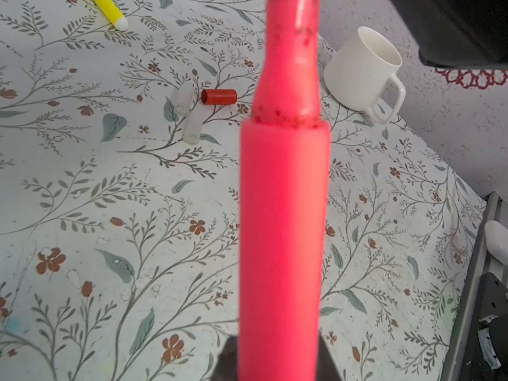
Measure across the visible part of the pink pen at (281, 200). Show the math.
Actual size ≈ 1.5 cm
Edge pixels: (240, 200), (326, 202)
Size in the image = √((326 − 240)² + (202 − 200)²) = 86 px
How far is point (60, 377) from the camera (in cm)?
19.6
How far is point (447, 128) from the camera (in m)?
0.623
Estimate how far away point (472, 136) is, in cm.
60.3
